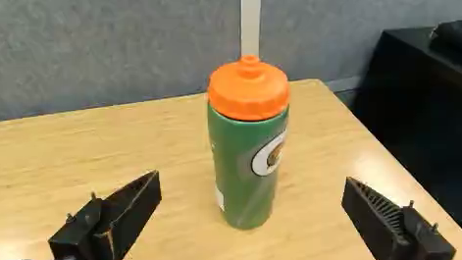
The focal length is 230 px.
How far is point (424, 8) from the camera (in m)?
0.588
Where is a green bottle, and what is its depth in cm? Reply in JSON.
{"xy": [247, 90], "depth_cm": 18.2}
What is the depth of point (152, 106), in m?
0.500
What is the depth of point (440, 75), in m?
0.469
